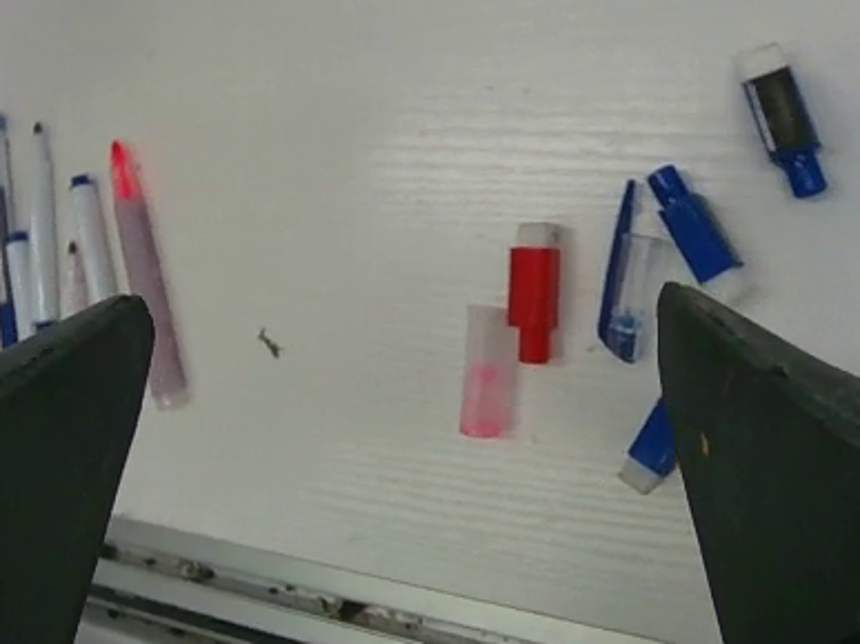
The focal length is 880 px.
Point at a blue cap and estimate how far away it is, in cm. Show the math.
Position in the image: (685, 214)
Edges: (658, 169), (720, 274)
Size in pixels = sqrt((720 - 658)**2 + (274 - 169)**2) = 122 px
Actual size ~ 3.2 cm
Distance from the camera = focal length * actual size / size in pixels = 880 * 3.2 / 122 = 23.1 cm
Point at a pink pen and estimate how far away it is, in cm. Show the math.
Position in the image: (132, 214)
Edges: (119, 142), (172, 407)
Size in pixels = sqrt((172 - 119)**2 + (407 - 142)**2) = 270 px
Actual size ~ 10.5 cm
Distance from the camera = focal length * actual size / size in pixels = 880 * 10.5 / 270 = 34.2 cm
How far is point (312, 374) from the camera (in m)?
0.296
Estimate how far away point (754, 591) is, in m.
0.105
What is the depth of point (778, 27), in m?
0.236
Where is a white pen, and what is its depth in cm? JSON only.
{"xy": [43, 194], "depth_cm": 36.0}
